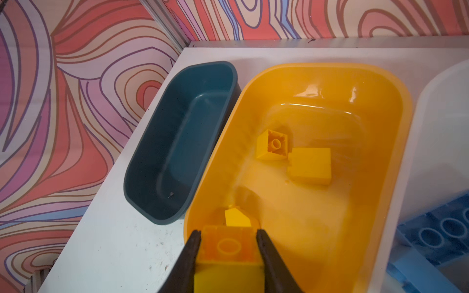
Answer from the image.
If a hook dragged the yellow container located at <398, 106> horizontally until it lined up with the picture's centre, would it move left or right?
left
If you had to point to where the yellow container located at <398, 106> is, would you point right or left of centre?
right
